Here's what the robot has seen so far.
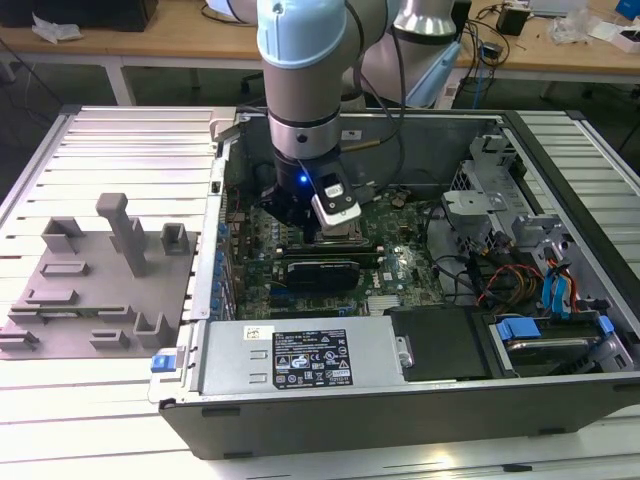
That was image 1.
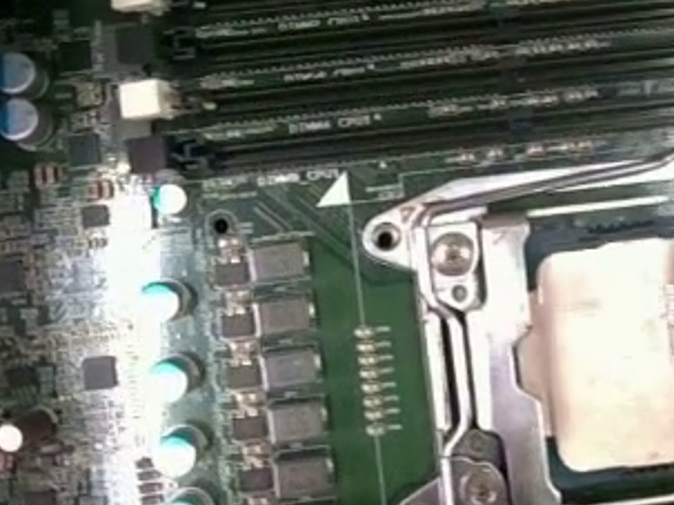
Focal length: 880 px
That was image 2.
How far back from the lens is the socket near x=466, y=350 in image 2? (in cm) 17.3 centimetres
